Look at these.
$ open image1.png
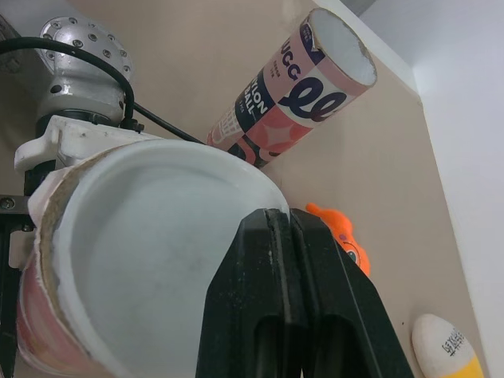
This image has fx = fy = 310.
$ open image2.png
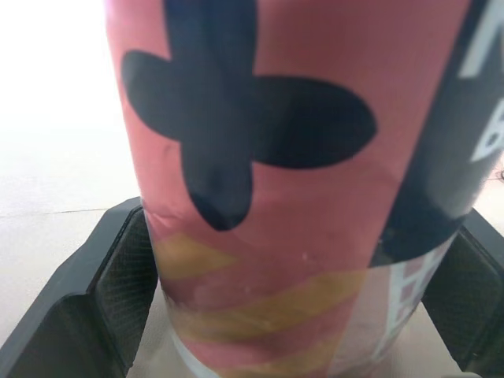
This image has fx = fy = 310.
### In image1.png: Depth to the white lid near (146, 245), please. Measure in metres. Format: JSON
{"value_m": 0.091}

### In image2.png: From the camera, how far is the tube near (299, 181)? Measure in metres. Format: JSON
{"value_m": 0.045}

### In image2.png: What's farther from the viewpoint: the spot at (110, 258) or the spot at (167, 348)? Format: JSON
{"value": "spot at (167, 348)"}

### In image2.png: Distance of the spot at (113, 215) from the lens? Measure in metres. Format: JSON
{"value_m": 0.069}

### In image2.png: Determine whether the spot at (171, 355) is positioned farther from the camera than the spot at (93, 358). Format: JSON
{"value": true}

